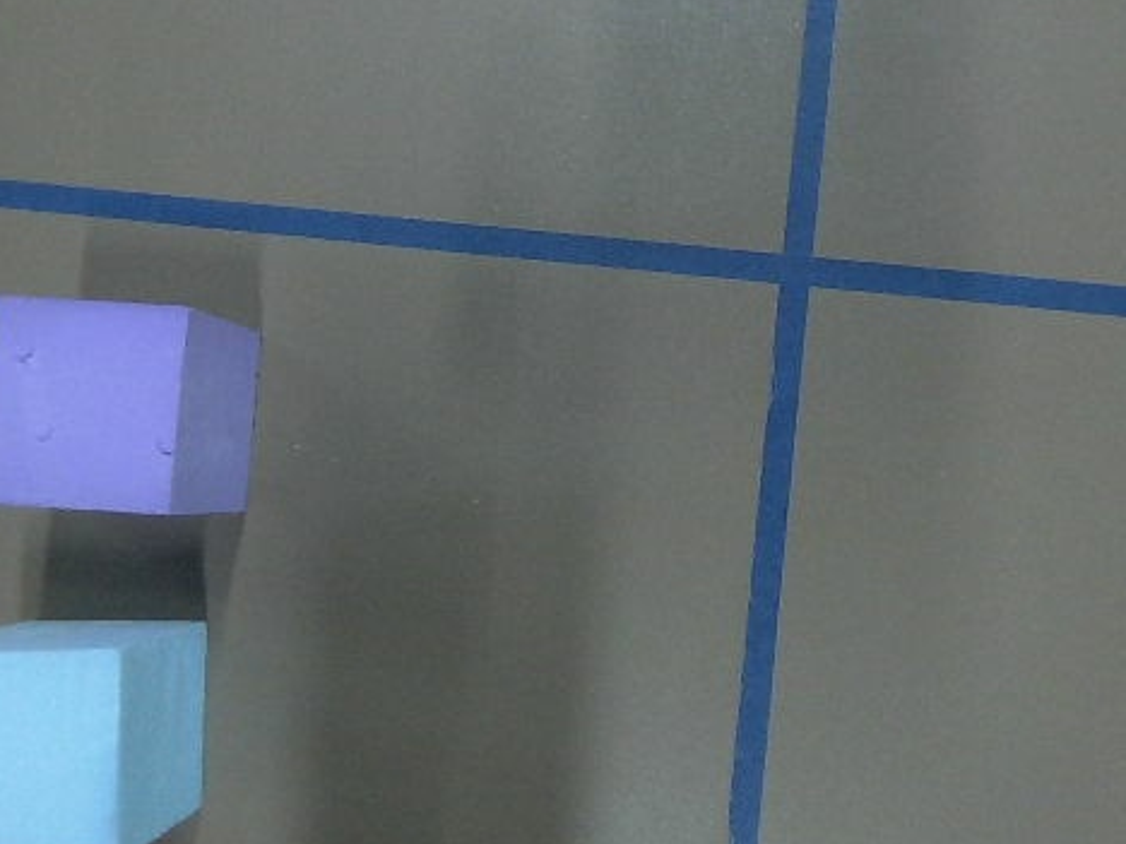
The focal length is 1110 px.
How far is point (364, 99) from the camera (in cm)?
38.7
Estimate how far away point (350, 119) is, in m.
0.386
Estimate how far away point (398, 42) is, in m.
0.388
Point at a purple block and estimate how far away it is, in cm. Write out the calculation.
Location: (109, 402)
Endpoints: (105, 509), (119, 303)
Size in pixels = √((119 - 105)² + (509 - 303)²) = 206 px
Actual size ≈ 5.9 cm
Depth = focal length × actual size / size in pixels = 1110 × 5.9 / 206 = 31.8 cm
